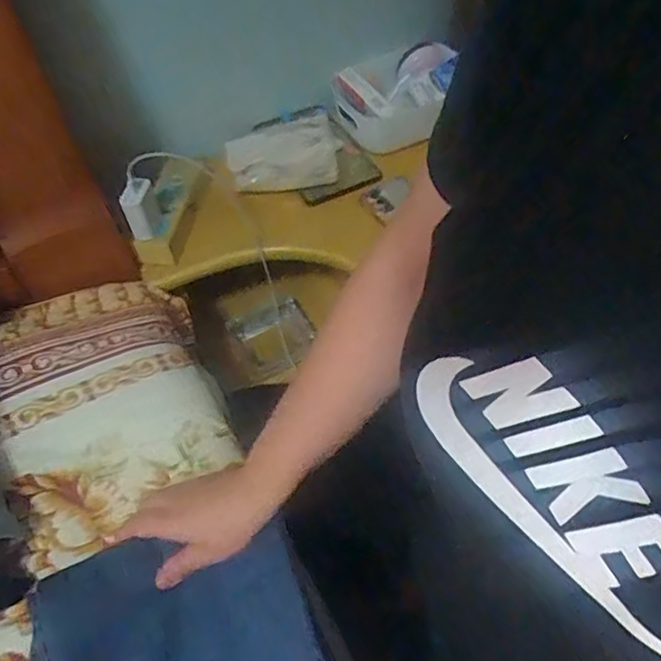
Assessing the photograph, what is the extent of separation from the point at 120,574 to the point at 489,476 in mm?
361

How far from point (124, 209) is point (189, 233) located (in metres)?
0.117

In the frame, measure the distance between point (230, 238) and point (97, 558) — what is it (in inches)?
18.45

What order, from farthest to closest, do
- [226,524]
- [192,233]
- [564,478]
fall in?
[192,233]
[226,524]
[564,478]

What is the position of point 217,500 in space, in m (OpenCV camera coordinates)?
(-0.086, 0.129, 0.451)

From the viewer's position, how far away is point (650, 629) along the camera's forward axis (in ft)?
0.597

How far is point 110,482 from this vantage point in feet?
1.749

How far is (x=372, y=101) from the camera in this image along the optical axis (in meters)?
0.842

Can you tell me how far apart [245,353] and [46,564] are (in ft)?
1.319

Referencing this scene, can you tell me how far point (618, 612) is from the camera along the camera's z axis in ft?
0.619

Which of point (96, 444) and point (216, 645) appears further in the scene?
point (96, 444)

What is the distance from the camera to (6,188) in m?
0.593

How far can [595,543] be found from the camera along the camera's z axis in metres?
0.200

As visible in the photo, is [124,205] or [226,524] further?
[124,205]

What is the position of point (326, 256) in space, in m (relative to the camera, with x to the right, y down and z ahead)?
(-0.006, -0.103, 0.801)

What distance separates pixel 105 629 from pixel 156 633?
0.131ft

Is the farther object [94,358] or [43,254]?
[43,254]

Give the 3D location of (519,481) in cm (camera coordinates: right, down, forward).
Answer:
(7.4, 5.9, 22.9)

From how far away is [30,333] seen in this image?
0.619 meters

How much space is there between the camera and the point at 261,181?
79.2 centimetres

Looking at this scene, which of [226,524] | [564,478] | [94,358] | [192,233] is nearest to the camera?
[564,478]

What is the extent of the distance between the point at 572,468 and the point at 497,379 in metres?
0.043

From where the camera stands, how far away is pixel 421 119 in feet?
2.684
